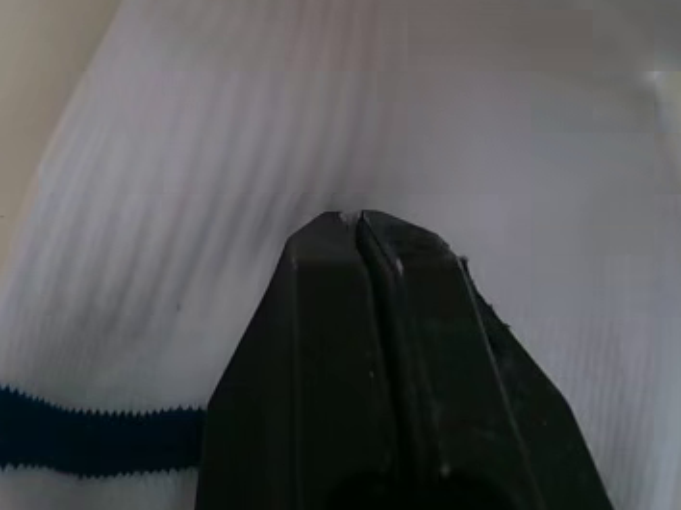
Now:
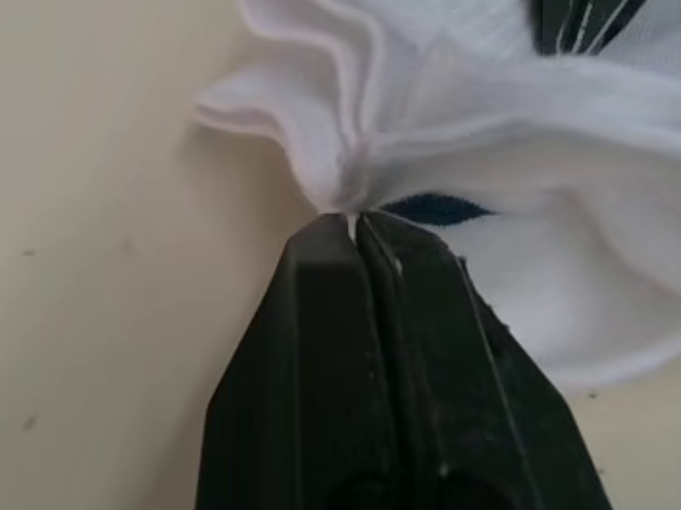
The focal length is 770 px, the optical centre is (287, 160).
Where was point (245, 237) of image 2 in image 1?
out of view
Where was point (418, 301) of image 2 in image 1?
on the gripper
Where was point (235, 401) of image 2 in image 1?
on the gripper
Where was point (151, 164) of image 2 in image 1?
out of view
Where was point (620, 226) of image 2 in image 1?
hidden
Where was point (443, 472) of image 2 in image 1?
on the gripper
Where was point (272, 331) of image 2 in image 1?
on the gripper
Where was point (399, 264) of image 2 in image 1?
on the gripper
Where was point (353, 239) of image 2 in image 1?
on the gripper
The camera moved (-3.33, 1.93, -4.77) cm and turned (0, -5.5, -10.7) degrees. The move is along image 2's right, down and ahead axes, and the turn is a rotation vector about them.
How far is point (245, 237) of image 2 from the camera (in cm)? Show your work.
Match in image 1: out of view, so can't triangulate
Depth by eye ~ 13.3 cm
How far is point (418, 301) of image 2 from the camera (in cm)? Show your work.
Match in image 1: it moves with the camera, so can't triangulate
Depth by eye ~ 7.0 cm
